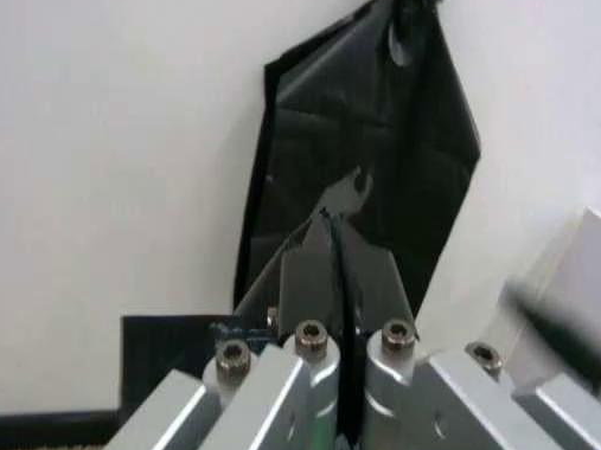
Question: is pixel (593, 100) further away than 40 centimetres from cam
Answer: yes

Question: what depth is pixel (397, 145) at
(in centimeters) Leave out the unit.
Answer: 49.5

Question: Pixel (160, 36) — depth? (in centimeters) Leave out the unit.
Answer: 38.8

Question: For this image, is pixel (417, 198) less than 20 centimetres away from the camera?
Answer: no

